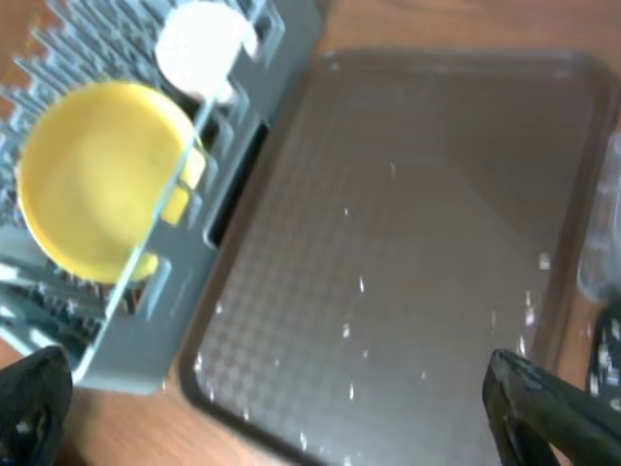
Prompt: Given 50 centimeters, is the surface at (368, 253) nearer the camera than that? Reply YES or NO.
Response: YES

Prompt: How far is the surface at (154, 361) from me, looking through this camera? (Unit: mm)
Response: It's about 401 millimeters away.

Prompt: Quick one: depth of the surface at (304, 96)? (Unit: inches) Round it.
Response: About 19 inches from the camera.

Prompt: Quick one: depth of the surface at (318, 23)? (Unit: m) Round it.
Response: It's 0.50 meters away.

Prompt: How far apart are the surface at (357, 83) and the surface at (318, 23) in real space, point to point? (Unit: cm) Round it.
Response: I'd say 11 centimeters.

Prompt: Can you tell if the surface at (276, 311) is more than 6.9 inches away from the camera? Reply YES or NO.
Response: YES

